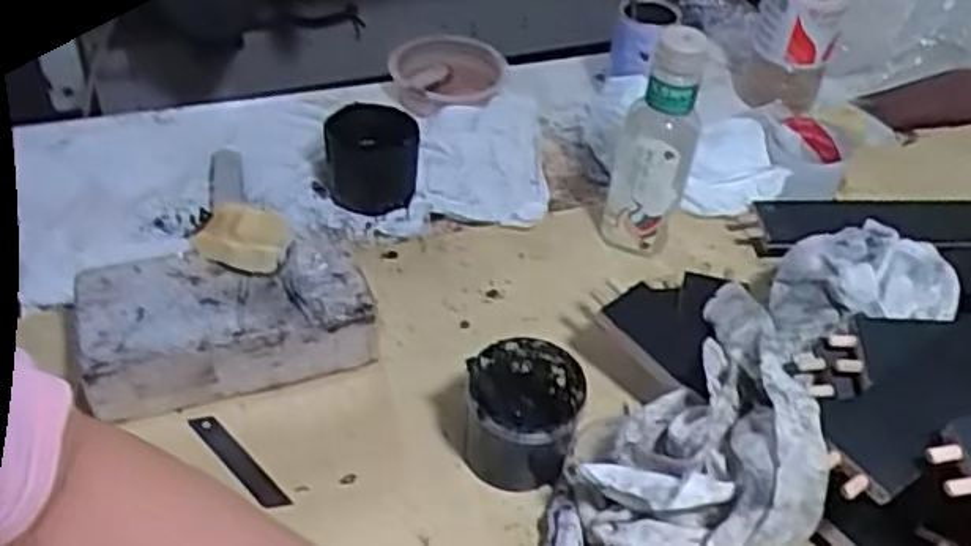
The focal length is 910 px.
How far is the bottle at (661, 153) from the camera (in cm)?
75.0
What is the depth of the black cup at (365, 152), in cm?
82.3
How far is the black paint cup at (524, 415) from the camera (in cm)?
62.7
